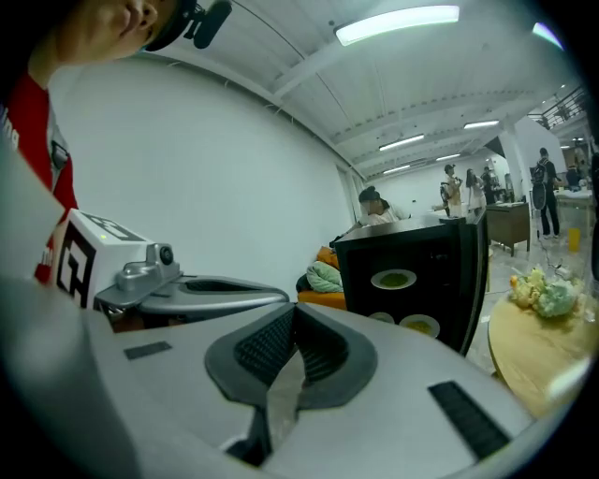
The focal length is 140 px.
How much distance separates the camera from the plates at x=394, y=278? Around 16.4 inches.
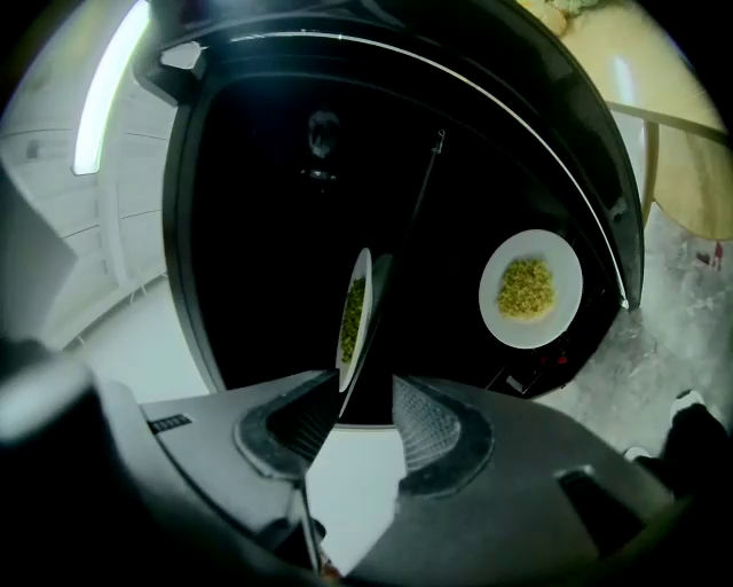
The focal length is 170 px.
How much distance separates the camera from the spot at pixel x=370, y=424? Around 7.9 inches.
